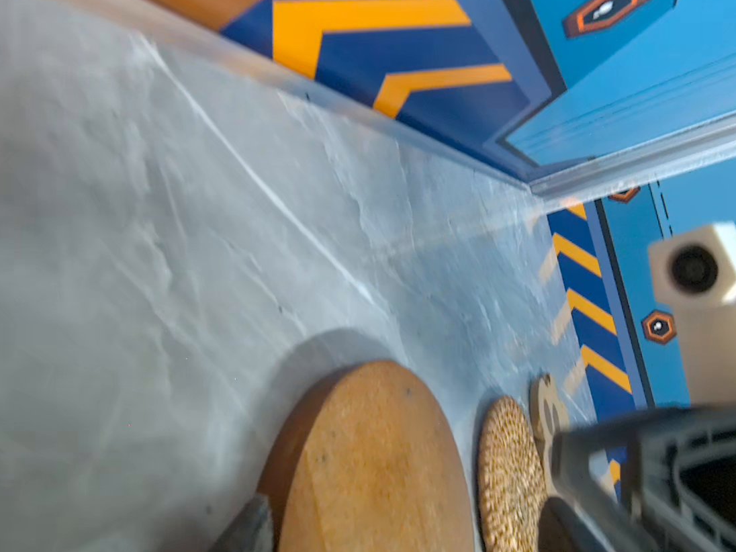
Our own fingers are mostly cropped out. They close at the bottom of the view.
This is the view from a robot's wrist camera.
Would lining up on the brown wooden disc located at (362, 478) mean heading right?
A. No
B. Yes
A
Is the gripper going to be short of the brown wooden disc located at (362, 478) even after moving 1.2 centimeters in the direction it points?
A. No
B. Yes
B
